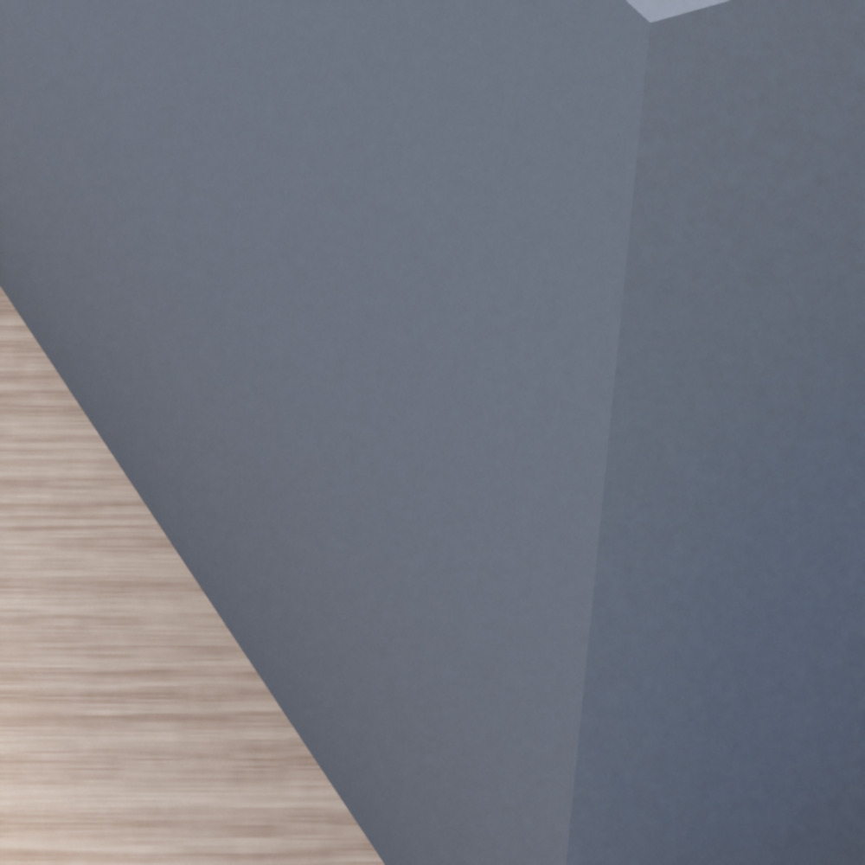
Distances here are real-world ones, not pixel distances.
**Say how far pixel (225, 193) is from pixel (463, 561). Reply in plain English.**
About 9 centimeters, straight-line.

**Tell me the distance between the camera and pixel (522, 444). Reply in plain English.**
The camera is 37 centimeters from pixel (522, 444).

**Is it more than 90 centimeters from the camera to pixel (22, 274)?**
No.

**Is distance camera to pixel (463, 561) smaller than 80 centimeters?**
Yes.

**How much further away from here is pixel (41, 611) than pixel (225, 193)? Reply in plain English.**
Pixel (41, 611) is farther by 8 centimeters.

